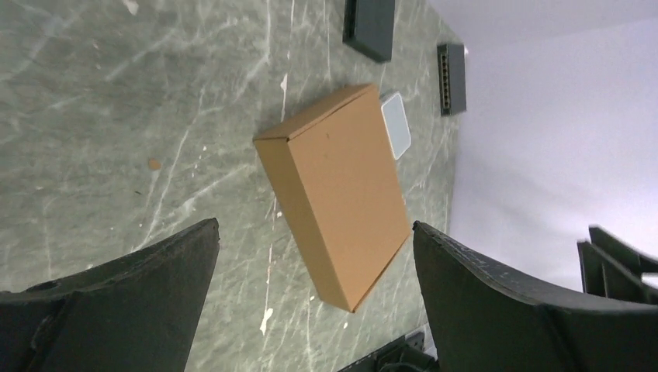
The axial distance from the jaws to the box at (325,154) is 0.197 meters.
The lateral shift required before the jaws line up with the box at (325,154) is 0.001 meters right.
